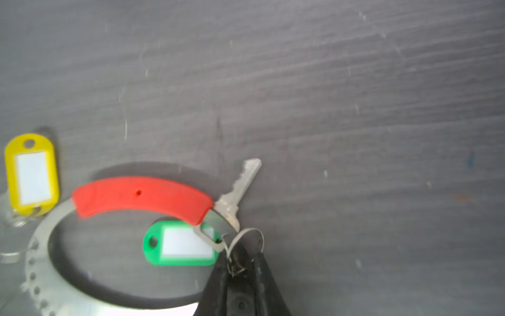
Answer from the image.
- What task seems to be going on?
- Picking up a tagged key
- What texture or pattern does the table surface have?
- Streaky, wood-like grain
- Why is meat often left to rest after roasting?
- Resting helps the meat keep its juices when it is cut.
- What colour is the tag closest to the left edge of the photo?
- The tag closest to the left edge is yellow with a white label.
- What is the Euclidean distance from the gripper fingertips to the green key at pixel [180, 247], in centimeters? Roughly is fine. Reply in plain English.
- The distance separating the green key at pixel [180, 247] from the fingertips is 3 centimeters.
- Do I correct left or right to get aligned with the yellow key at pixel [32, 173]? Reply in plain English.
- In the photo, the yellow key at pixel [32, 173] is found to the left of the gripper.
